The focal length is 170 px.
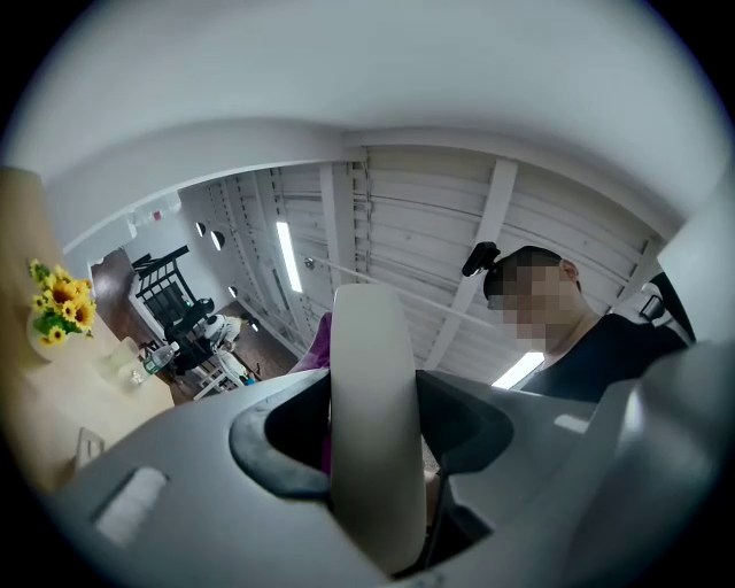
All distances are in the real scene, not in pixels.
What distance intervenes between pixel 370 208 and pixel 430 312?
160.3 centimetres

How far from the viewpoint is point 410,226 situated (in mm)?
1879

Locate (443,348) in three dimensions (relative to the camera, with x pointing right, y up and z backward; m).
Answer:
(1.023, -0.806, -2.213)

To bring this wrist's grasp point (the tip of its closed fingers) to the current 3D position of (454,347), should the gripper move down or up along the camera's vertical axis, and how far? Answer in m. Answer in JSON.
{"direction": "down", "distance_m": 0.820}

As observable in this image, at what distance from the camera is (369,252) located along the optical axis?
2396 millimetres

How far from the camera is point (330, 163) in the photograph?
5.051ft

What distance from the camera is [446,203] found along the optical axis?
5.042ft

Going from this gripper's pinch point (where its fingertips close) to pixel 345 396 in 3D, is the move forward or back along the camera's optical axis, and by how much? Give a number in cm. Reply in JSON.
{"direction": "back", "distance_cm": 2.7}

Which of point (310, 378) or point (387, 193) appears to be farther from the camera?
point (387, 193)

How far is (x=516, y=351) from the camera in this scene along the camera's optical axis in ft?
6.052

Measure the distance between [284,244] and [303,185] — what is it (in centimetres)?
99.5

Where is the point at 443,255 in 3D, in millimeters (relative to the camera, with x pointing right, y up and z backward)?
(835, 390, -1842)

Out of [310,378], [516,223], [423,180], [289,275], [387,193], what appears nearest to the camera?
[310,378]

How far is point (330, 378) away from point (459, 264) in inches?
79.19

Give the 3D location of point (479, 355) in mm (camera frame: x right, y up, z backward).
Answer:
(1624, -968, -2226)

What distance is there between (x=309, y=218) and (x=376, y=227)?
129.0cm

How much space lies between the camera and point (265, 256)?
4.359m

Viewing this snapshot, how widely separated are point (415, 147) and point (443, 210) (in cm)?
69.4

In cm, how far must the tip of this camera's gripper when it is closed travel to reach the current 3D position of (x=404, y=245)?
207.1

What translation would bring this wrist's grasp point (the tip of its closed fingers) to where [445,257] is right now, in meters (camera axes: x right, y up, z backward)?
(0.842, 0.418, -1.736)

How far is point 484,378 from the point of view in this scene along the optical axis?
7.821 ft

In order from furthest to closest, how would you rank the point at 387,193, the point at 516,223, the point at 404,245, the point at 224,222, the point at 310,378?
1. the point at 224,222
2. the point at 404,245
3. the point at 387,193
4. the point at 516,223
5. the point at 310,378

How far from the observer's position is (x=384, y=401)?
0.269ft

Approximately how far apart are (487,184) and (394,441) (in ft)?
6.131

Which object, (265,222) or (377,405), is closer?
(377,405)

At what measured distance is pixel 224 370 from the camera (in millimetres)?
2279

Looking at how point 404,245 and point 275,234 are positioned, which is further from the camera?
point 275,234
